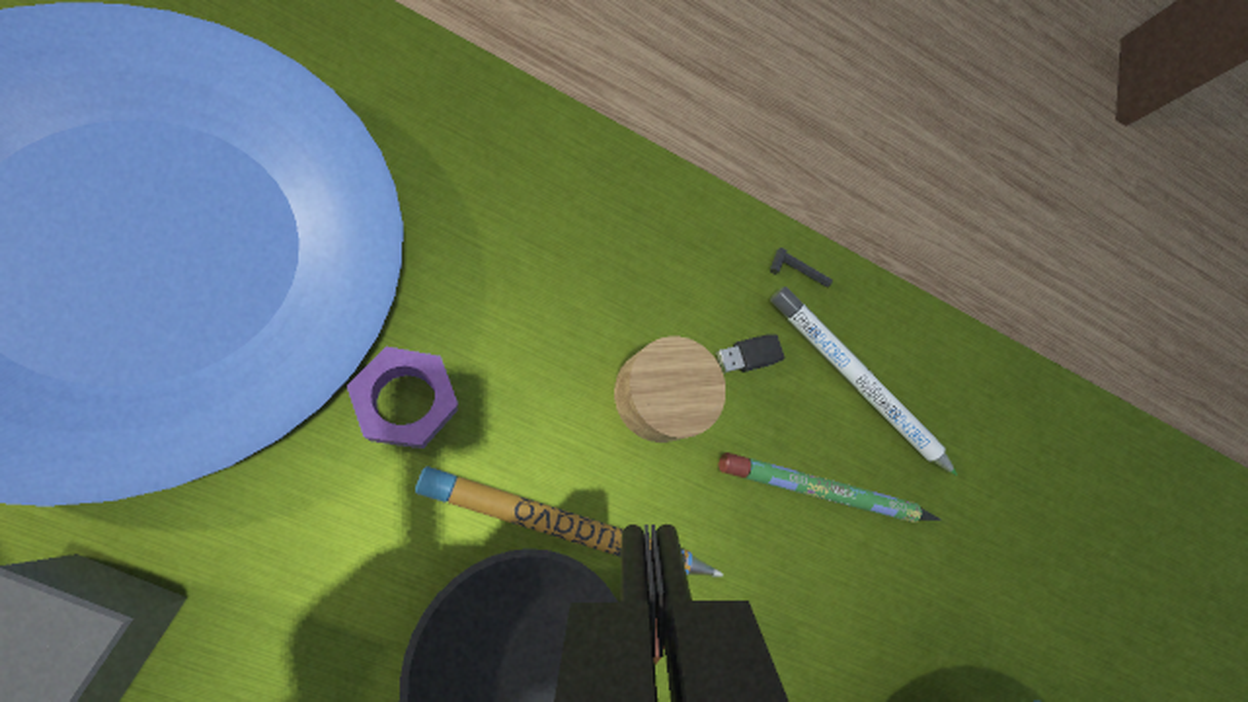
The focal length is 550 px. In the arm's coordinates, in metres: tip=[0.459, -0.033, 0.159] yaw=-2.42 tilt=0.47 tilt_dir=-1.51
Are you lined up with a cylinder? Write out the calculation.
Cylinder: at (669, 390)
Going straight down, the gripper lands at: (591, 533)
Error right in the picture: about 0.033 m
Error up in the picture: about 0.064 m
Picture right, in the arm's axes = (cos(yaw), sin(yaw)) = (cos(-2.42), sin(-2.42)) = (-0.751, -0.661)
Picture up, in the arm's axes = (-sin(yaw), cos(yaw)) = (0.661, -0.751)
Move = error right * picture right + error up * picture up = 0.033 * (-0.751, -0.661) + 0.064 * (0.661, -0.751) = (0.018, -0.070) m
Target = tip + move = (0.459, -0.033) + (0.018, -0.070) = (0.477, -0.103) m
Distance to move = sqrt(0.018^2 + (-0.070)^2) = 0.072 m
Lined up (within 0.02 m)? 0.072 >= 0.02, so no
